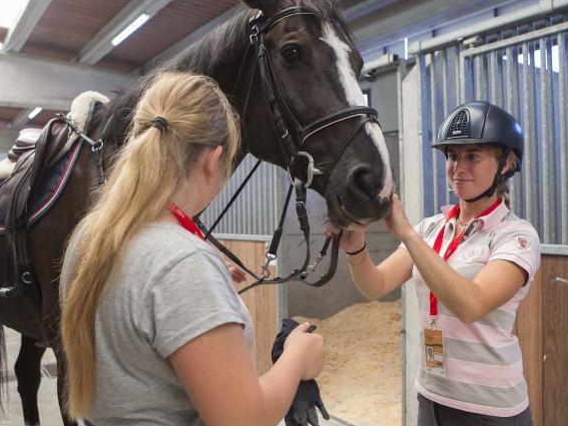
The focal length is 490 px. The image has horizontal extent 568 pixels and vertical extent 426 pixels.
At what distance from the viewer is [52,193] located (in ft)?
5.88

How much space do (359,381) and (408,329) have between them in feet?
4.81

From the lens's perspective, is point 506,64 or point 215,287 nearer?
point 215,287

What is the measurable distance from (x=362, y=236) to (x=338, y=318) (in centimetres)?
396

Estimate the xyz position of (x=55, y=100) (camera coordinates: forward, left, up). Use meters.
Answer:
(6.86, 3.19, 1.58)

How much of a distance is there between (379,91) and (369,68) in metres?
3.94

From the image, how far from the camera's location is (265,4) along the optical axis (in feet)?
5.25

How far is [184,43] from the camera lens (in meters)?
6.26

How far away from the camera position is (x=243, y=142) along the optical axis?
172 centimetres

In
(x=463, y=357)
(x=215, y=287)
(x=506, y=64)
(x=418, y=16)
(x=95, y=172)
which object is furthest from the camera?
(x=418, y=16)

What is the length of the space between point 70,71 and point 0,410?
499 centimetres

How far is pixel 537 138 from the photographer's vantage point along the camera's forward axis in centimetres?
214

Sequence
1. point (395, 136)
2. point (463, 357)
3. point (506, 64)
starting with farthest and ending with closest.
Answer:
point (395, 136), point (506, 64), point (463, 357)

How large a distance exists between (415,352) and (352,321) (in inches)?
103

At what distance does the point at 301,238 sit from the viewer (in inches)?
195

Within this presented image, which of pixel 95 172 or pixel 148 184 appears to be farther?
pixel 95 172

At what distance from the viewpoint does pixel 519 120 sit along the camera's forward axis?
2.19 metres

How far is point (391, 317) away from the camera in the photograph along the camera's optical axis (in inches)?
204

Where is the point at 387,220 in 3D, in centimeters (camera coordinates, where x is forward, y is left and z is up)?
(131, -28, -2)

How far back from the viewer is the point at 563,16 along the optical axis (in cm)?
199

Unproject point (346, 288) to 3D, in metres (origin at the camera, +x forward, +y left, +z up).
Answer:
(5.56, -0.71, -0.85)

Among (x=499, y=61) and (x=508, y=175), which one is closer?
(x=508, y=175)

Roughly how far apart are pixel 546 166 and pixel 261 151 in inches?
48.5
